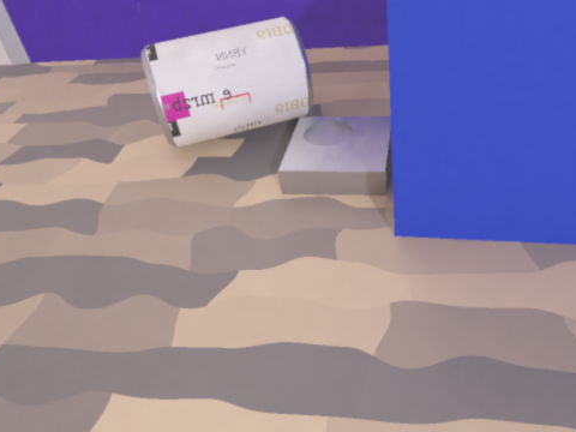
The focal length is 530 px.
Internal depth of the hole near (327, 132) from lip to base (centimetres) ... 0.3 cm
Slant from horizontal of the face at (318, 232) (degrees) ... 0 deg
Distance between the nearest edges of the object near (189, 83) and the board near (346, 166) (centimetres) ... 1.0 cm
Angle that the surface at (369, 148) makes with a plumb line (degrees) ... 90 deg
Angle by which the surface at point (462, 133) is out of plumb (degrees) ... 0 deg
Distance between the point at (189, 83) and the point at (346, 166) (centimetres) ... 12.3 cm
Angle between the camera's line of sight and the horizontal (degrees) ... 37 deg
